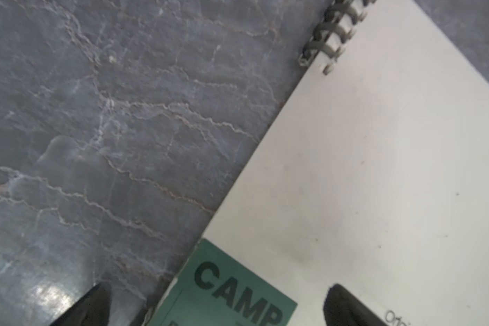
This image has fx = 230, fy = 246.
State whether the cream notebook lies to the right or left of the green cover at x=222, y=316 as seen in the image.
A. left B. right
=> B.
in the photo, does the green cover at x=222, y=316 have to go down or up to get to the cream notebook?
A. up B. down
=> A.
